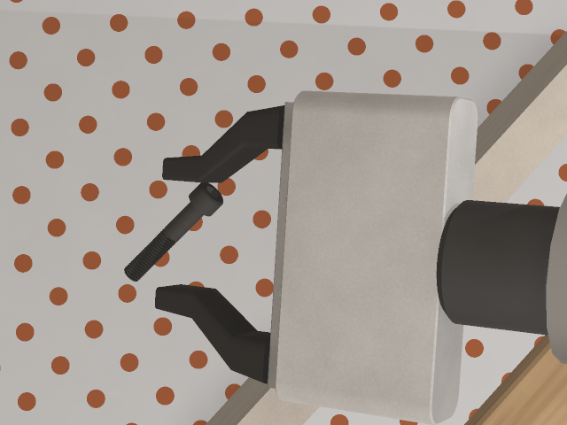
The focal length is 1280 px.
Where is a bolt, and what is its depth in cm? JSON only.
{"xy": [198, 207], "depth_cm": 51.1}
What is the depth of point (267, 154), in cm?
135.9
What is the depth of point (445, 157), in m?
0.454
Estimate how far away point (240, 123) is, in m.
0.495
